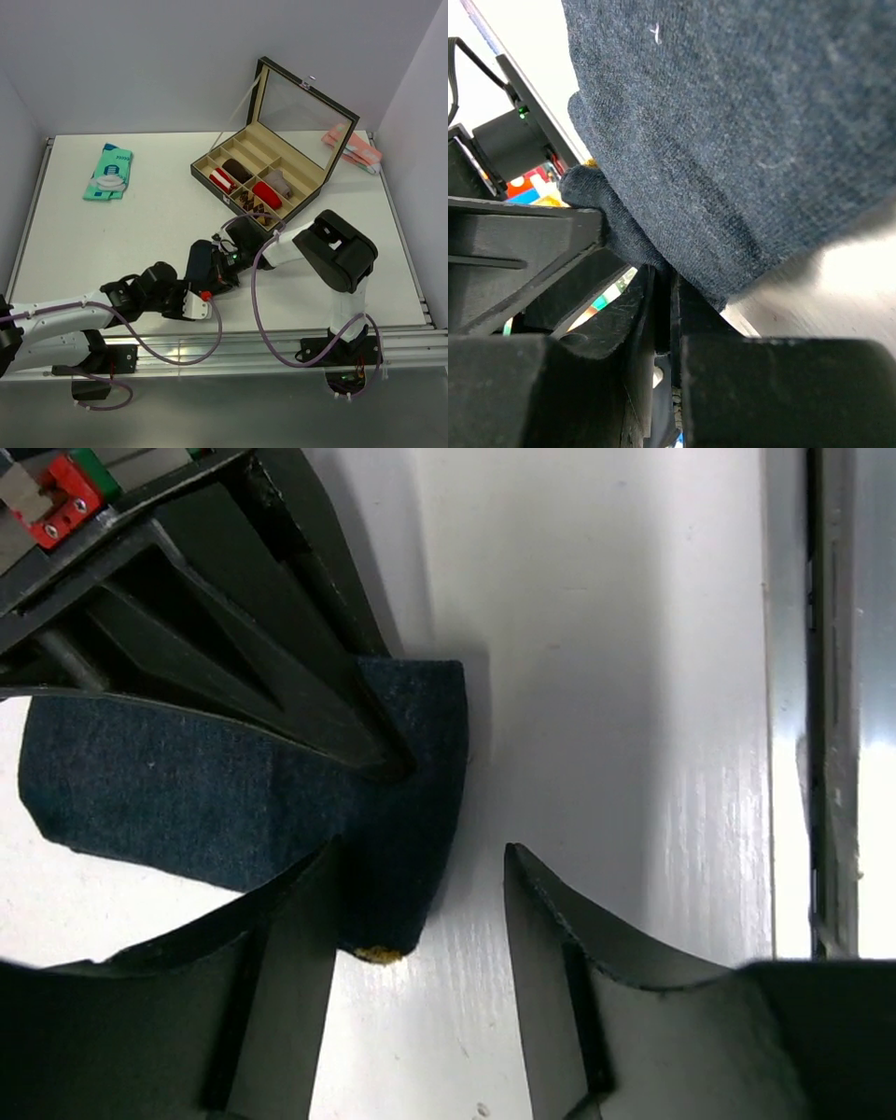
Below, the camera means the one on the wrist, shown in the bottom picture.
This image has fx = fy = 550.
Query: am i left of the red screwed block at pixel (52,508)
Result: No
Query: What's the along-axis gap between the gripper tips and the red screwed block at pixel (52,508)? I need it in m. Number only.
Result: 0.012
